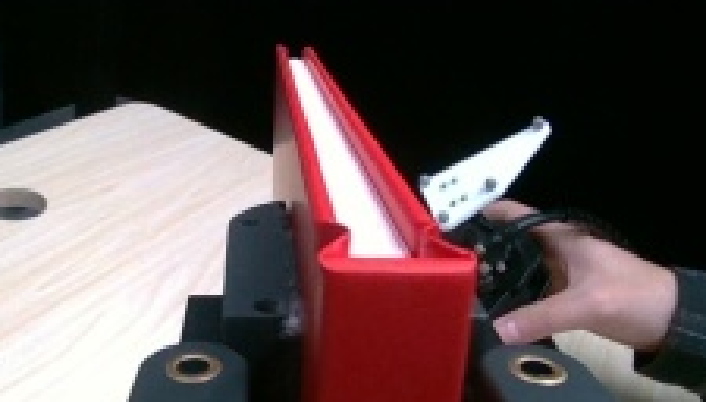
The point at (155,299) and the point at (4,325): distance, in centimeters? Reply in plain English.
I'd say 10.0 cm.

How much is the distance from the point at (180,230) to the point at (29,146), in centimeters? Reply in plain English.
18.1 cm or so.

i need the depth for the point at (481,120)
In centimeters, please. Reply in plain English.
141.2 cm from the camera.

i need the depth for the point at (4,325)
In centimeters, please. Reply in plain English.
About 39.8 cm.

How far does the point at (431,193) sit from the point at (1,23), in centimeters? Reply in plain English.
Roughly 142.0 cm in a straight line.

closest to cam between the point at (431,193) and the point at (29,146)? Reply in plain English.
That's the point at (431,193).

whats closer to the camera the point at (180,230) or the point at (1,23)
Reply in plain English.
The point at (180,230) is closest.

